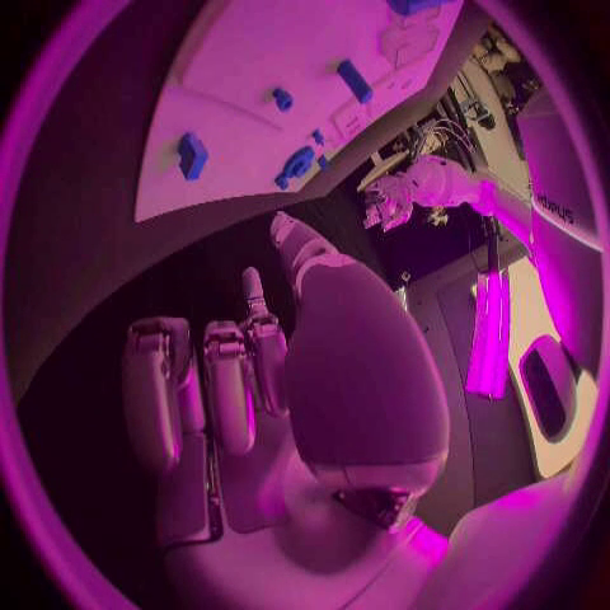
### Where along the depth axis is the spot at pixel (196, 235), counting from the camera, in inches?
I'd estimate 9.7 inches.

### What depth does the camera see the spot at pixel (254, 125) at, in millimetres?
130 millimetres, roughly.

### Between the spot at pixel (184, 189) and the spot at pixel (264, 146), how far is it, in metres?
Best guess: 0.103 metres.

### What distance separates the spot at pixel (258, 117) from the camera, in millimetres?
Estimated at 124 millimetres.

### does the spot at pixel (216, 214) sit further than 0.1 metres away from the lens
Yes.

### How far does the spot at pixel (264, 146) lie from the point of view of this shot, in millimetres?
Approximately 173 millimetres.

